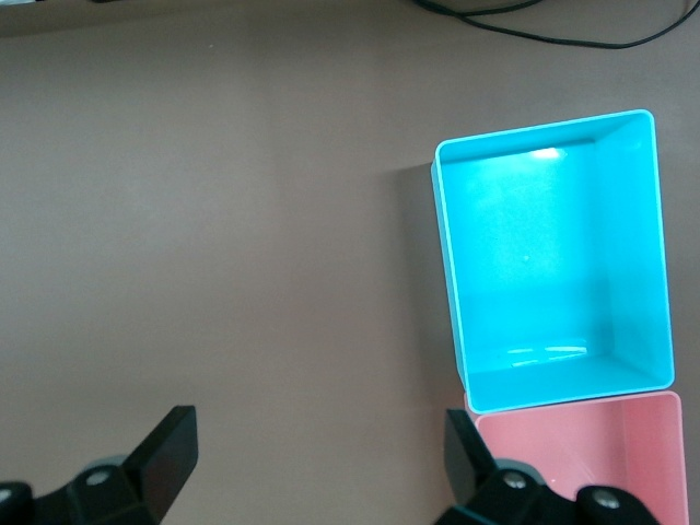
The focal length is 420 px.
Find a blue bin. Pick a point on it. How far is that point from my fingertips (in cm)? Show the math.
Where the fingertips would meet: pixel (324, 418), depth ≈ 16.4 cm
Blue bin: pixel (550, 208), depth ≈ 56.6 cm
Forward = object depth − fingertip depth = 56.6 − 16.4 = 40.2 cm
Right of the fingertips ≈ 27.6 cm
Down from the fingertips ≈ -13.5 cm
Total distance = √(forward² + right² + down²) = √(40.2² + 27.6² + (-13.5)²) = 50.6 cm
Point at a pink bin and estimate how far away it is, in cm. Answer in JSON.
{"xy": [618, 442], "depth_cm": 59.2}
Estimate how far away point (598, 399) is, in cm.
48.5
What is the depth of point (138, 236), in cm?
58.7
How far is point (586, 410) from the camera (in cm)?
59.0
